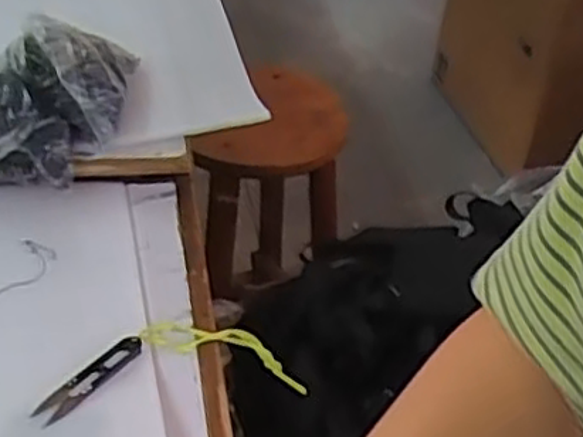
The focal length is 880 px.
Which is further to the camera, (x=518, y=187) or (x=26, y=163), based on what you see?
(x=518, y=187)

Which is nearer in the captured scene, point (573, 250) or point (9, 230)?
point (573, 250)

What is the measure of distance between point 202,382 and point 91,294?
0.141m

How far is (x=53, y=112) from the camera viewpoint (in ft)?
2.594

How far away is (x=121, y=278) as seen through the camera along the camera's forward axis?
782 millimetres

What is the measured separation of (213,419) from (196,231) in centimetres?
22.1

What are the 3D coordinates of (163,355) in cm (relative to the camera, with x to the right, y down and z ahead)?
(-10.0, 10.7, 69.4)

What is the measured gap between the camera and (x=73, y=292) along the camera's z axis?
0.752 metres

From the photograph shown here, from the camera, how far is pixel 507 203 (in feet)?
3.596

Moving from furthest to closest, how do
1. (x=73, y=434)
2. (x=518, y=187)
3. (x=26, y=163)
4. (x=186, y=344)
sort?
(x=518, y=187)
(x=26, y=163)
(x=186, y=344)
(x=73, y=434)

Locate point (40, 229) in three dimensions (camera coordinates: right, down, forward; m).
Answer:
(-0.220, 0.009, 0.774)

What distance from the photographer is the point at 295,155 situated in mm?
1234

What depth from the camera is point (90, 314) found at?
757 millimetres

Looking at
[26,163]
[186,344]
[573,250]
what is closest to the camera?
[573,250]

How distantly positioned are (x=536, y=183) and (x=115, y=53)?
60.0 centimetres

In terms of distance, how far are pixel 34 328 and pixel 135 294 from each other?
9.0 centimetres

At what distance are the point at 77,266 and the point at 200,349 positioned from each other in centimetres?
14.4

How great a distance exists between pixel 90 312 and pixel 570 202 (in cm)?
51.6

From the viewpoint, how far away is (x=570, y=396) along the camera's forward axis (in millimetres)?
352

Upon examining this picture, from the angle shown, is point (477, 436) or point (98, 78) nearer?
point (477, 436)

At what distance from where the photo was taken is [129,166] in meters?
0.842

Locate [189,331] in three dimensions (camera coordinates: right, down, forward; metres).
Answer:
(-0.082, 0.091, 0.716)

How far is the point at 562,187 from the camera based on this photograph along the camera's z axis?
13.08 inches
